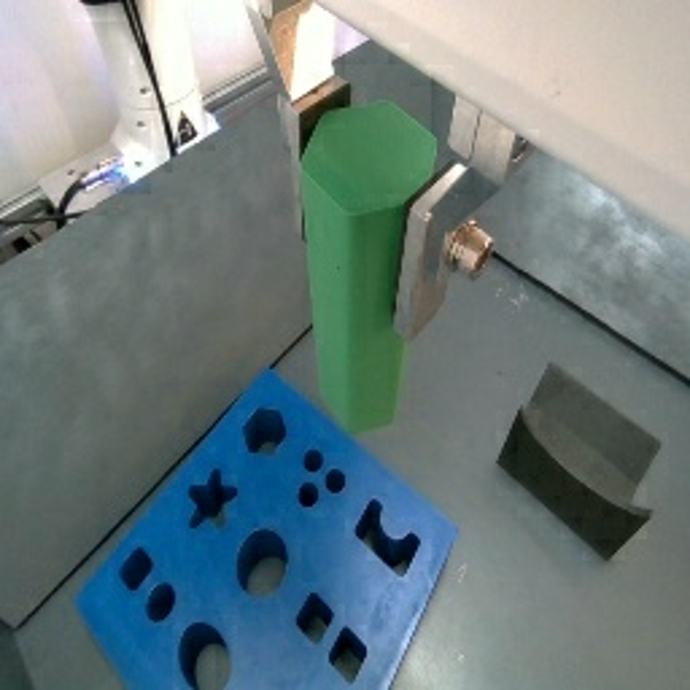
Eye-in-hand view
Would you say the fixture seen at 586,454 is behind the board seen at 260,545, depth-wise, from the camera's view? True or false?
true
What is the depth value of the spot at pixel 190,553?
That's 35.7 cm.
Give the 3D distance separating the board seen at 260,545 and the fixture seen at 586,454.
That's roughly 34.7 cm.
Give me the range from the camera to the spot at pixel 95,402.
Maybe 40.7 cm.
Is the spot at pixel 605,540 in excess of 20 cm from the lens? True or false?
true
